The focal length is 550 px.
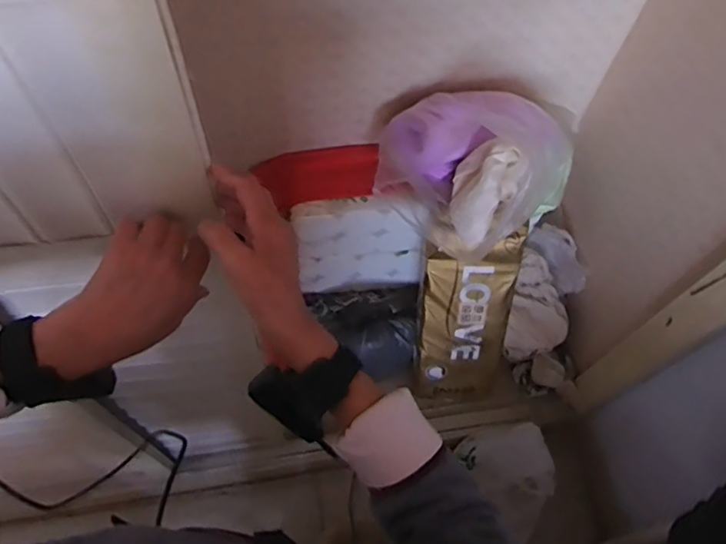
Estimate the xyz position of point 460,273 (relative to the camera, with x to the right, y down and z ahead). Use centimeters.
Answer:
(21.3, 0.4, 120.6)

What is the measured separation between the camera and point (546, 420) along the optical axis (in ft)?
4.949

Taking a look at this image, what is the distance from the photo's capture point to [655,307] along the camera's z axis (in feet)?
3.693

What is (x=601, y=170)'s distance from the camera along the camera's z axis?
1276 mm

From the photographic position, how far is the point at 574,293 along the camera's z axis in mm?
1407

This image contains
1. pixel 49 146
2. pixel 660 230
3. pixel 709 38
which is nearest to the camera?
pixel 49 146

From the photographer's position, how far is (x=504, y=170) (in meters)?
1.003

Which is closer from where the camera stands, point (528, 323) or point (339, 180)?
point (339, 180)

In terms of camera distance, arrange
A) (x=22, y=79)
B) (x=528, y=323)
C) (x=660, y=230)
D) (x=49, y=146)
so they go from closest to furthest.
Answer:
1. (x=22, y=79)
2. (x=49, y=146)
3. (x=660, y=230)
4. (x=528, y=323)

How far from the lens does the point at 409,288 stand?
148.8 centimetres

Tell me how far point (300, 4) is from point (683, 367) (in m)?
1.054

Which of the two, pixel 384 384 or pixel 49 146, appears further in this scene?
pixel 384 384

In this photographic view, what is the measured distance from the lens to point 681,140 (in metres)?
1.031

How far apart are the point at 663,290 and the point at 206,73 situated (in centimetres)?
97.9

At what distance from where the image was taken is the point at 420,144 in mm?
1067

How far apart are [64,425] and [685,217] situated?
1.178 m

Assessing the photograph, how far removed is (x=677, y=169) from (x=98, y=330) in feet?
3.441

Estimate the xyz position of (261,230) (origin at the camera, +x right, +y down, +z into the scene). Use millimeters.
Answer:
(-81, -33, 441)

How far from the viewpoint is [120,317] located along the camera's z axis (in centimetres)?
41.4

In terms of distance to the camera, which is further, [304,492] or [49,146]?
[304,492]

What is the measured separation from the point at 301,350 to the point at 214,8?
2.268 feet

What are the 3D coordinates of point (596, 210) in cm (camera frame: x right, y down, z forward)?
(55.6, -14.6, 131.5)
